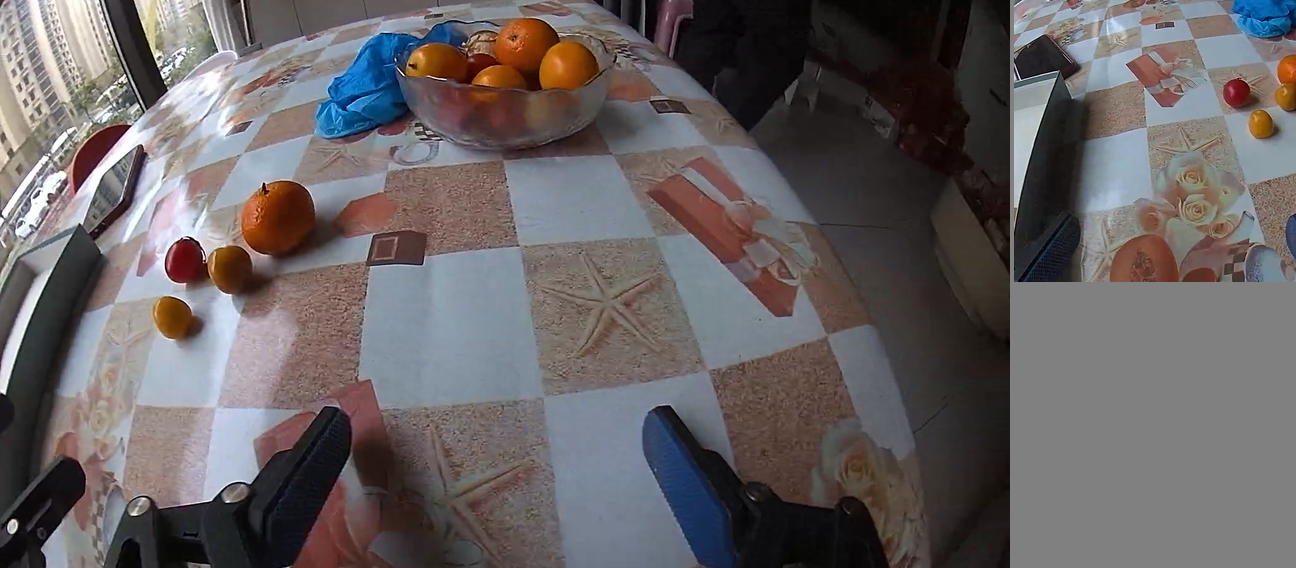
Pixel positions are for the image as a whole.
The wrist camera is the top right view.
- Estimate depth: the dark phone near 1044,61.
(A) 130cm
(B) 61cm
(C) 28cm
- (C)
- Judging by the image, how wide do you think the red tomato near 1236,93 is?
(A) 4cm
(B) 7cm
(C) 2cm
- (C)
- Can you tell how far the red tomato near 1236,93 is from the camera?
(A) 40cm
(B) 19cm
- (B)
